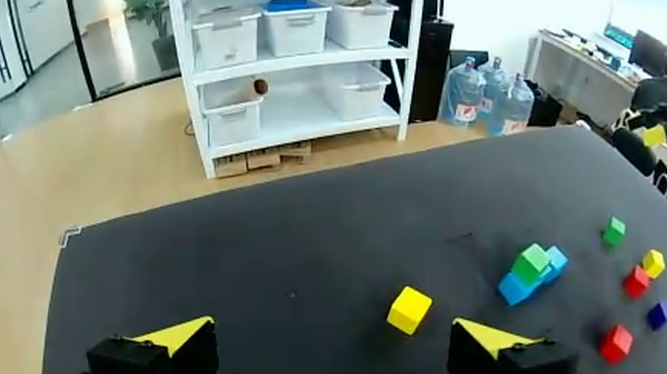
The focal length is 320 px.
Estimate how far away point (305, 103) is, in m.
1.790
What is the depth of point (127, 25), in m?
2.098
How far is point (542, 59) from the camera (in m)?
2.173
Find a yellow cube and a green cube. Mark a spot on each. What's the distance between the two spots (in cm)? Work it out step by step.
Yellow cube: at (412, 305), depth ≈ 28.8 cm
Green cube: at (530, 263), depth ≈ 28.7 cm
Gap across the image ≈ 13.5 cm
Depth gap = 28.8 - 28.7 = 0.1 cm
Straight-line distance = √(gap across the image² + depth gap²) = √(13.5² + 0.1²) = 13.5 cm
